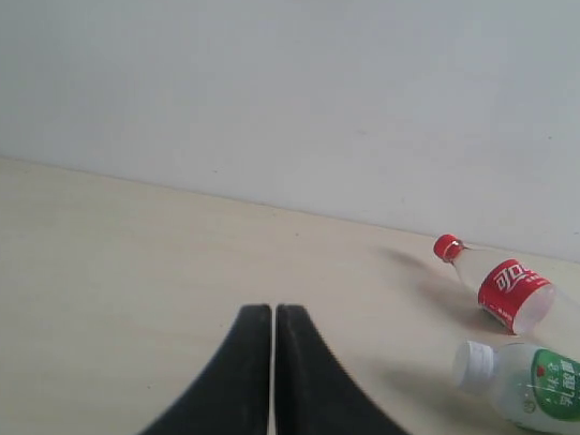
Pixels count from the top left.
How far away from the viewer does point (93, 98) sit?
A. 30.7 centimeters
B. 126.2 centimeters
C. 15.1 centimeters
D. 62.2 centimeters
D

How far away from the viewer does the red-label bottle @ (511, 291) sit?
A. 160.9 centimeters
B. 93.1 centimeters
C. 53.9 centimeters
C

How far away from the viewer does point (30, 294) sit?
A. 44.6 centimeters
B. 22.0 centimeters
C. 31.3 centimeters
A

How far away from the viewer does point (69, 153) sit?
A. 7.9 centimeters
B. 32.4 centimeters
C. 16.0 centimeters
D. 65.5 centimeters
D

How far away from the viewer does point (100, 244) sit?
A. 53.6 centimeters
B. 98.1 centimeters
A

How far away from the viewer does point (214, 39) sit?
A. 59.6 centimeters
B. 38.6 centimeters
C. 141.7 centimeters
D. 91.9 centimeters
A

